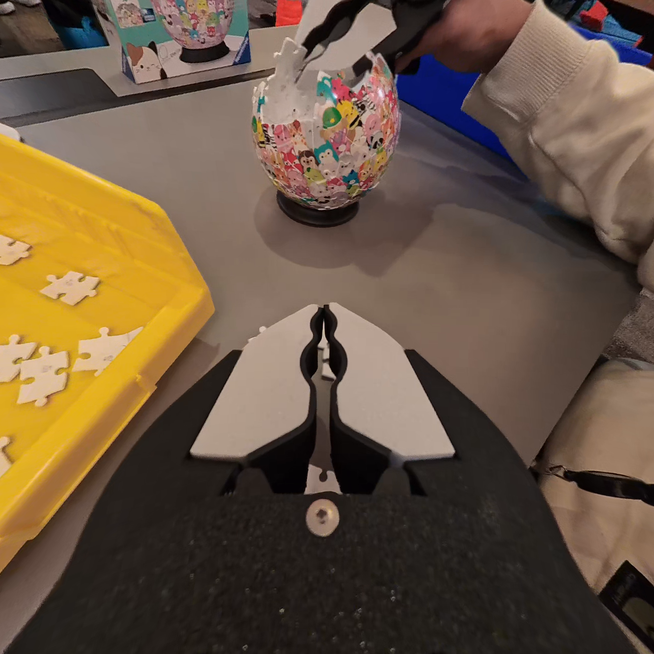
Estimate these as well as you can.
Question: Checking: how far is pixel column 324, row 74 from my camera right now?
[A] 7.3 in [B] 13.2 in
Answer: A

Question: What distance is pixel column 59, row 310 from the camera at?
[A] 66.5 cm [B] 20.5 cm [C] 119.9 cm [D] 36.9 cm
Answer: B

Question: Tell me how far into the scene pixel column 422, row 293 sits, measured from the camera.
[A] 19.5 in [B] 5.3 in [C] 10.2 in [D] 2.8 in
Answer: C

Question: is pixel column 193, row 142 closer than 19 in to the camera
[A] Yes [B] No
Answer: A

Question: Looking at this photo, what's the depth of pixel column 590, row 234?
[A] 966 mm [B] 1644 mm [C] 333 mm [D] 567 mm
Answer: C

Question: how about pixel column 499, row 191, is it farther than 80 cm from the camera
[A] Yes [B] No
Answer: B

